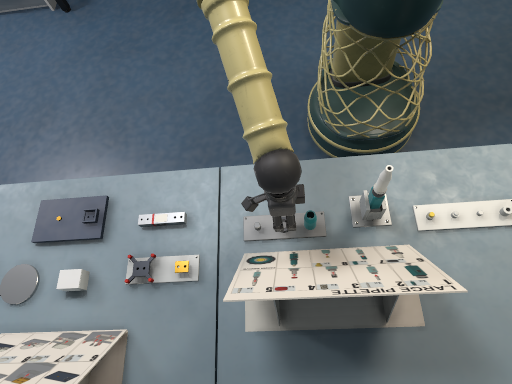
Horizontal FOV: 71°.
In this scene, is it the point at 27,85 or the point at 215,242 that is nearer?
the point at 215,242

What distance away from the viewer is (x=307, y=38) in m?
2.280

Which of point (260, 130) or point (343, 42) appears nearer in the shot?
point (260, 130)

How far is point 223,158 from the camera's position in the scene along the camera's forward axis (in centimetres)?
200.2

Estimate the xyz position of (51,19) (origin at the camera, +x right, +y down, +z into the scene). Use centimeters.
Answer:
(-153.8, -129.7, 267.5)

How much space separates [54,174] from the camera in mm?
2104

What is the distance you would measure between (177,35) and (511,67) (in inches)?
81.04

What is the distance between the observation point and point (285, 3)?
2.431 m

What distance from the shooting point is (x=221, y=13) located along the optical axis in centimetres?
61.1

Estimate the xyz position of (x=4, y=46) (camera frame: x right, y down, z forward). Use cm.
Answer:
(-185.2, -107.1, 261.9)

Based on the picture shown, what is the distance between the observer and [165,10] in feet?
8.383

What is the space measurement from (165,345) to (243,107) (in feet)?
2.032

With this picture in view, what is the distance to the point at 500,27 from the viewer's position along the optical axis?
2123mm

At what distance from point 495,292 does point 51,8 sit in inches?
127.77

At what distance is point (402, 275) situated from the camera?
692 mm

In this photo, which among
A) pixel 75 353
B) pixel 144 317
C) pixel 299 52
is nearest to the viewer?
pixel 75 353

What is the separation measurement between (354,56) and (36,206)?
1.416 m

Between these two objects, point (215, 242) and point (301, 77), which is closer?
point (215, 242)

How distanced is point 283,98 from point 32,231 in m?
1.504

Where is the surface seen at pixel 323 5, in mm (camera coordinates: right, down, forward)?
(451, -1247, 2378)

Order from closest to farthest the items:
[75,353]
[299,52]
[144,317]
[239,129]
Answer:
[75,353] < [144,317] < [239,129] < [299,52]

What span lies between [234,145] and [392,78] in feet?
2.957

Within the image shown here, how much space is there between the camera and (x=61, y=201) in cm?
106.2
